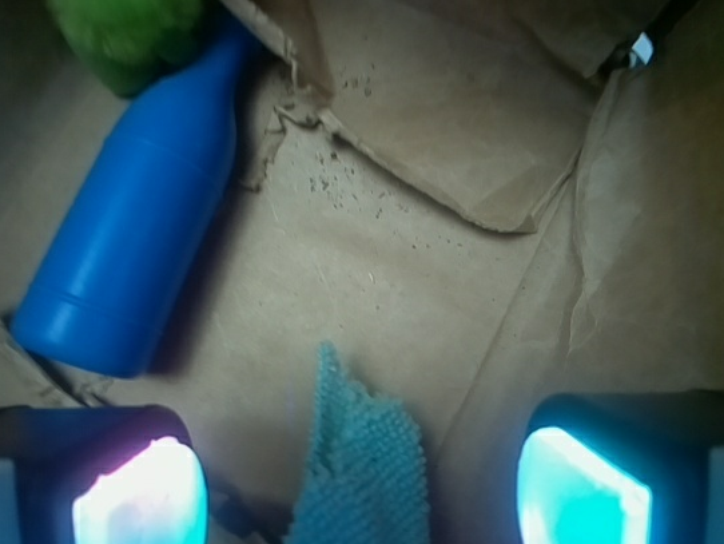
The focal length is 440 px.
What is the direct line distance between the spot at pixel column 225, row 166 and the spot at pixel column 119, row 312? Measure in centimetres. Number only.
4.7
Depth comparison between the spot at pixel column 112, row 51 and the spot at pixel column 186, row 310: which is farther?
spot at pixel column 186, row 310
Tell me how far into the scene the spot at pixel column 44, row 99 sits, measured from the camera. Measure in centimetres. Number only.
13.8
